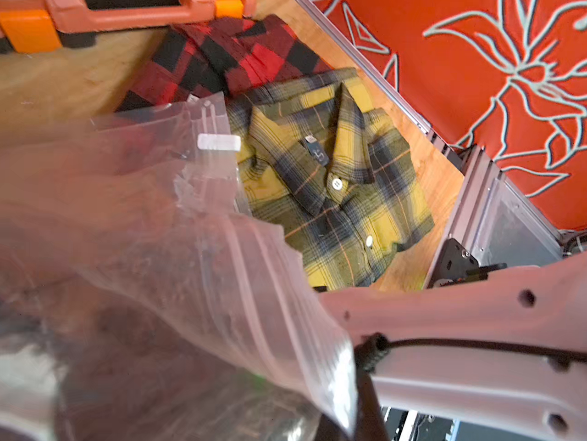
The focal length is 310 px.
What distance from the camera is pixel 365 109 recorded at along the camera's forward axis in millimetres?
428

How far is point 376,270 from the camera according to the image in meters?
0.380

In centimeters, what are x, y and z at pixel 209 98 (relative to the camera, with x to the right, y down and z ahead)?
(-8.2, -11.8, 33.8)

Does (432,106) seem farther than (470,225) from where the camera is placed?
Yes

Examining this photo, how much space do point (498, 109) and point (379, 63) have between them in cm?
23.3

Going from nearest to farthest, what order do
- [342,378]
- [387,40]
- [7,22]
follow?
1. [342,378]
2. [7,22]
3. [387,40]

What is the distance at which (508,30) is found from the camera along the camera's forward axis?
0.400 metres

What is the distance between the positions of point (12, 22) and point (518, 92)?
618 millimetres

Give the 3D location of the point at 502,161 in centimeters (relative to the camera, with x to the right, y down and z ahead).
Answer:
(41.4, -11.0, 54.3)

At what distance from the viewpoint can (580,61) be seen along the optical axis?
0.367 m

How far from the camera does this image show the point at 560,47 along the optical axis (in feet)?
1.221

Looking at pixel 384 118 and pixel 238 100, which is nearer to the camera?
pixel 238 100

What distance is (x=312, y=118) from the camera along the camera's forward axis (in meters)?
0.379

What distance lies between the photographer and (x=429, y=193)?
47.4 cm

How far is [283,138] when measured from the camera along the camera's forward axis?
1.109ft

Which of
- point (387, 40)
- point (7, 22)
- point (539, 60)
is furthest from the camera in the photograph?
point (387, 40)

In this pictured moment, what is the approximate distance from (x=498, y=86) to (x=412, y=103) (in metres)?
0.157

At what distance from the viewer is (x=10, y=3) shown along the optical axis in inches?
11.99

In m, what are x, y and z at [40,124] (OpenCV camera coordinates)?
(-0.230, -0.084, 0.335)

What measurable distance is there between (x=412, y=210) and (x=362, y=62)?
27.5 centimetres

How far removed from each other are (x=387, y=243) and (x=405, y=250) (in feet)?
0.231

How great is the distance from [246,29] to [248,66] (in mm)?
54

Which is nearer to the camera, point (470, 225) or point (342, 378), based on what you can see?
point (342, 378)
